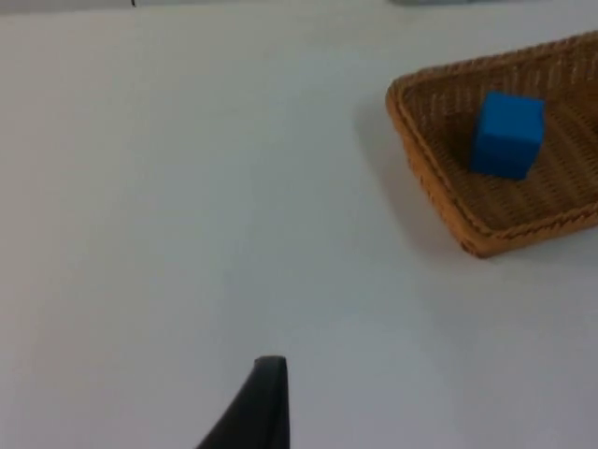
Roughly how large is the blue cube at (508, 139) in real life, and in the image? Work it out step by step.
Physical size ≈ 6.9 cm
Edge pixels: (501, 176), (517, 97)
Apparent size = √((517 - 501)² + (176 - 97)²) = 81 px
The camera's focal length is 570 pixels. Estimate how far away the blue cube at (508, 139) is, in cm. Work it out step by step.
Distance = focal length · physical size / apparent size = 570 · 6.9 / 81 = 48.6 cm
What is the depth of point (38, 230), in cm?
50.5
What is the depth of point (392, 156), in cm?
55.9
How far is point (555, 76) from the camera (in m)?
0.568
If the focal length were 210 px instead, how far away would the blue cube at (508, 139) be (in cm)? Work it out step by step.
Distance = focal length · physical size / apparent size = 210 · 6.9 / 81 = 17.9 cm
